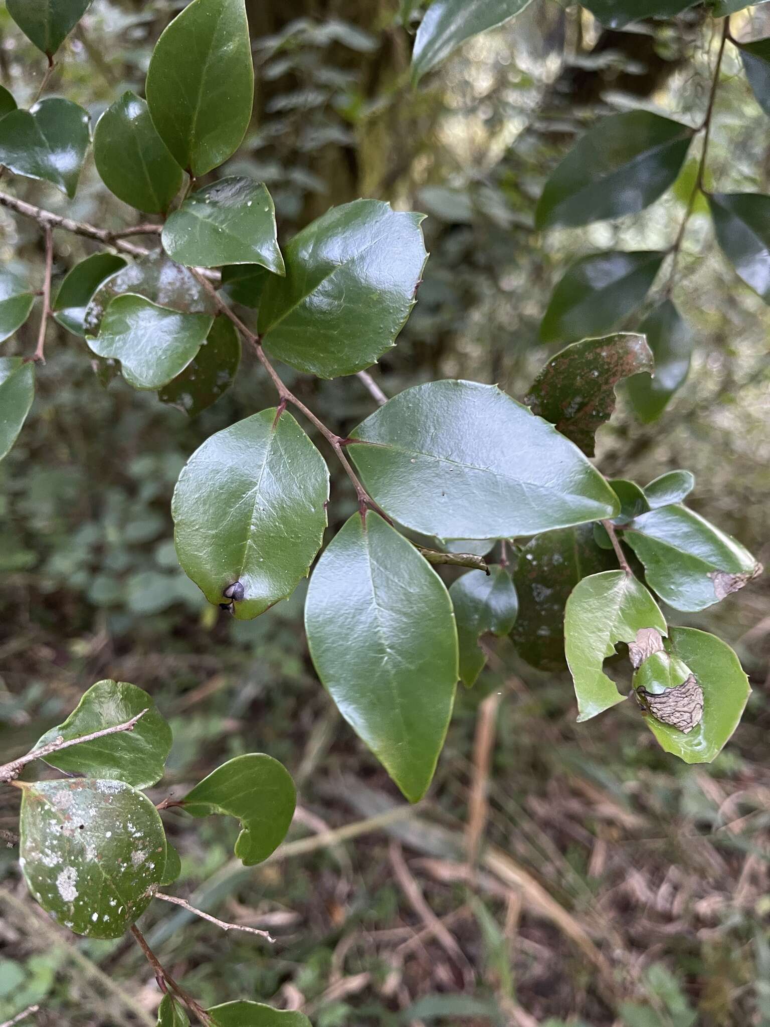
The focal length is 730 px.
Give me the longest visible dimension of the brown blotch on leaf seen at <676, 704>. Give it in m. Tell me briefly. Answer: Approximately 0.013 meters.
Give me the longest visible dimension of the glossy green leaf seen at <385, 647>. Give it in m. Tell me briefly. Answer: Approximately 0.055 meters.
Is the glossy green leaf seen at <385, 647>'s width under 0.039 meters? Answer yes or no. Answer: Yes
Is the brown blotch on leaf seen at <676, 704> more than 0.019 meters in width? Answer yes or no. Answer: No
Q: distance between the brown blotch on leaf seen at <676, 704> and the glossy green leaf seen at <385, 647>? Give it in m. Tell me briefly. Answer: Estimated: 0.061 meters.
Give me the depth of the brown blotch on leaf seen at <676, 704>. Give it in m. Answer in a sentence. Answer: Its depth is about 0.148 meters.
